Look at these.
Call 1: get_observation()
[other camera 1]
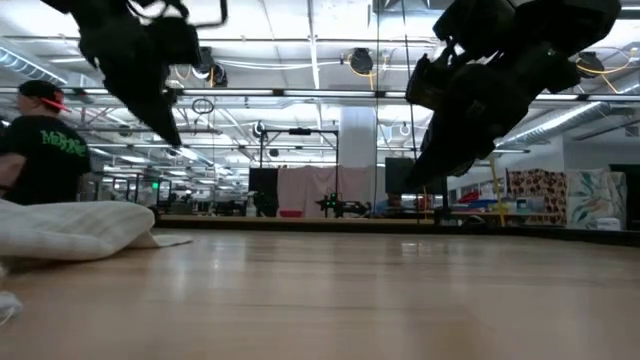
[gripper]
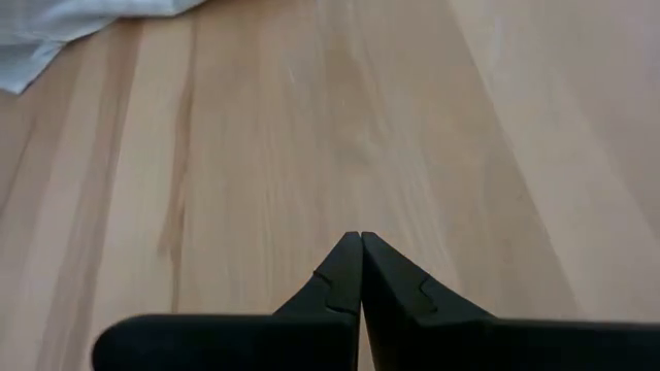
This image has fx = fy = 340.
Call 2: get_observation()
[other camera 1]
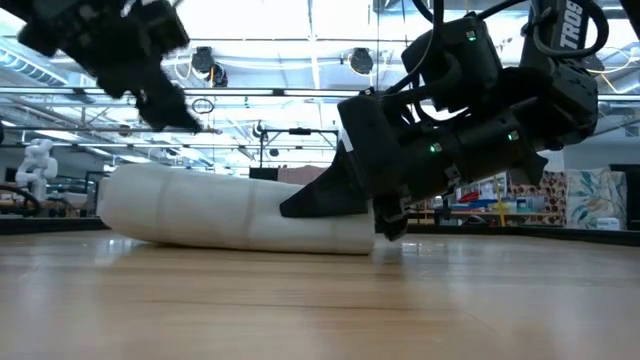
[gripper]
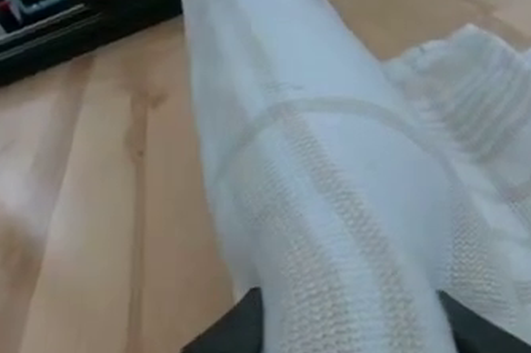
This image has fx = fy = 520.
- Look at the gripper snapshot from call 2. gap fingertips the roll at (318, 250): 0.023 meters.
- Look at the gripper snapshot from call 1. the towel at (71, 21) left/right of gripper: Left.
